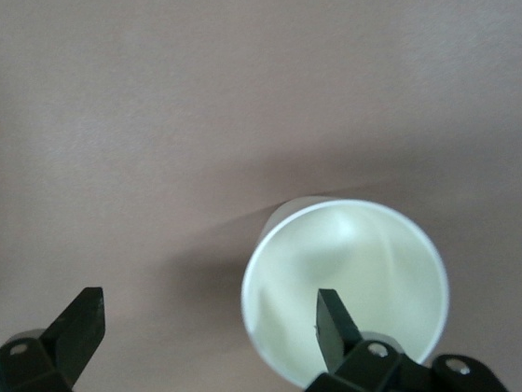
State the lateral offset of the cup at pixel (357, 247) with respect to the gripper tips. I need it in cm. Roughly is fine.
8 centimeters to the right
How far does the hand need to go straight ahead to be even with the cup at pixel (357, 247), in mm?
50 millimeters
